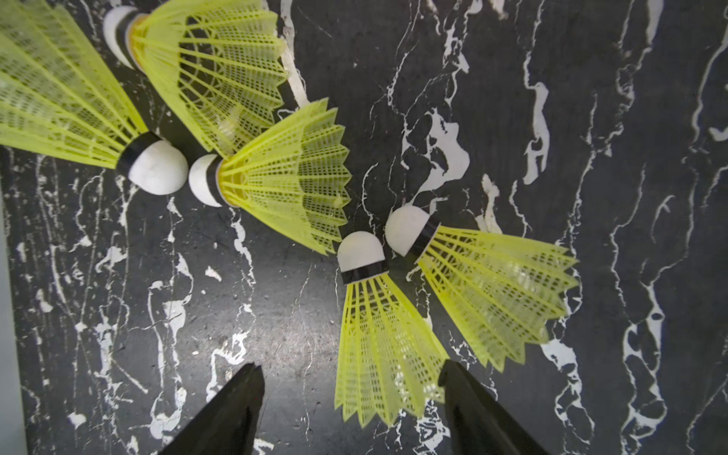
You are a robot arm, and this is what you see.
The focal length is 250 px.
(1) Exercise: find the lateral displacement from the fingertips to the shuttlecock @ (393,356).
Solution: For the shuttlecock @ (393,356): 17 mm right.
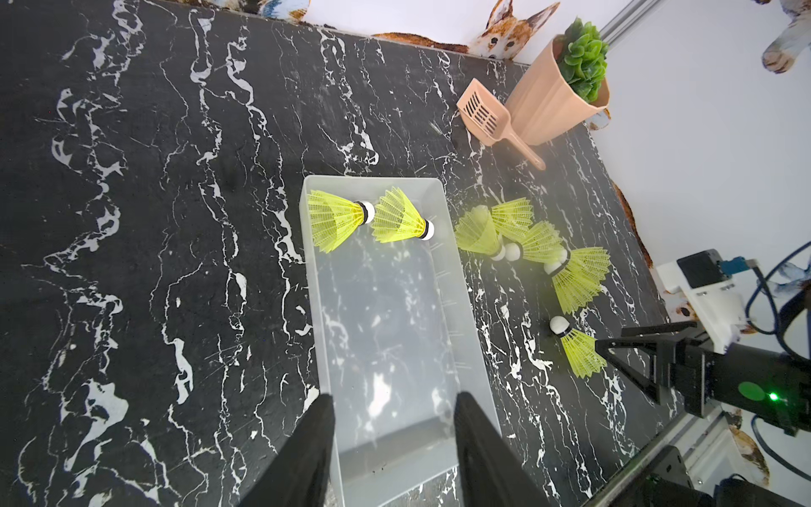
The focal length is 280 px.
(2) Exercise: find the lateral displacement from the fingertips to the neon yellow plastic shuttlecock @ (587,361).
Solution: For the neon yellow plastic shuttlecock @ (587,361): 271 mm right.
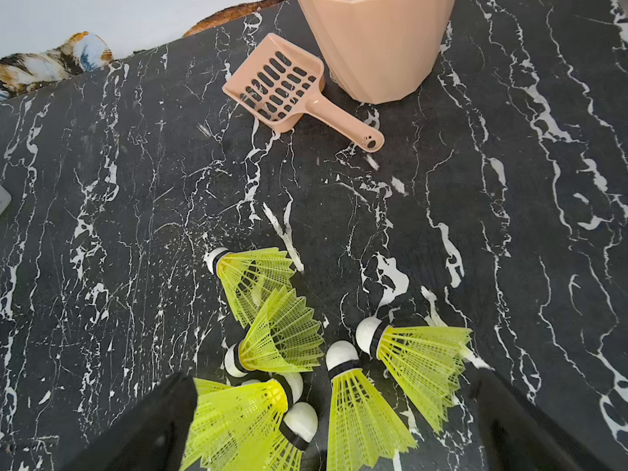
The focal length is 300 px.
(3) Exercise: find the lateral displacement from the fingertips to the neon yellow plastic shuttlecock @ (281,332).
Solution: For the neon yellow plastic shuttlecock @ (281,332): 49 mm left.
